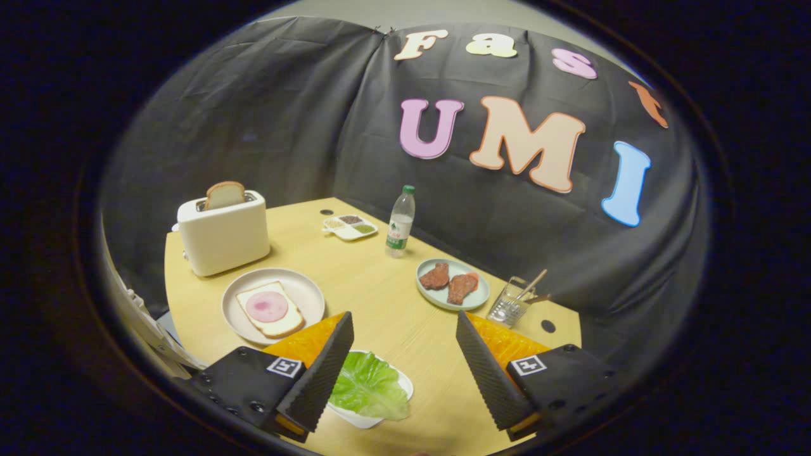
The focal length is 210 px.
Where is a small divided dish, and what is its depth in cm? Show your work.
Position in the image: (349, 227)
Edge pixels: (324, 228), (377, 228)
Size in the image = 377 − 324 = 53 px
Physical size ≈ 18.6 cm
Depth = focal length × physical size / size in the image = 210 × 18.6 / 53 = 73.7 cm
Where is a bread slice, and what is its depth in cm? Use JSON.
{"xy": [290, 321], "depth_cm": 29.1}
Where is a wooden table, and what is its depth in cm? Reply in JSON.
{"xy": [381, 278], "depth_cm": 51.0}
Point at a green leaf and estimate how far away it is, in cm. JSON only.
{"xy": [368, 384], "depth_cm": 23.9}
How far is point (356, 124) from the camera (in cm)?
92.8
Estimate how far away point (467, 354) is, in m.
0.11
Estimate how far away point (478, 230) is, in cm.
73.5
